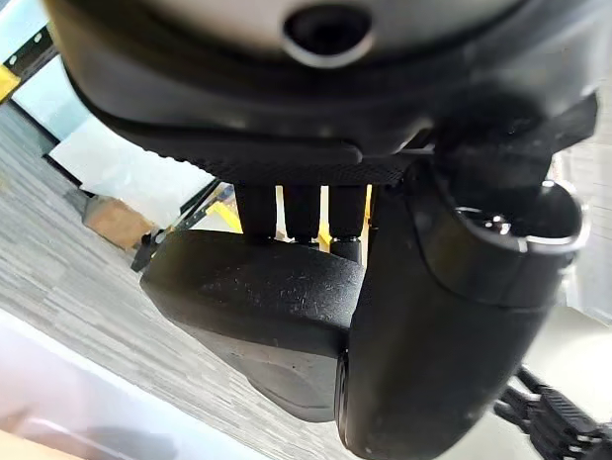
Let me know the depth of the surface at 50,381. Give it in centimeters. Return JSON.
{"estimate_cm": 33.8}
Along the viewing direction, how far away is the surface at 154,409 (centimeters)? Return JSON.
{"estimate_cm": 38.6}
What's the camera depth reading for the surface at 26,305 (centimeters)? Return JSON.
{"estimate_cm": 82.4}
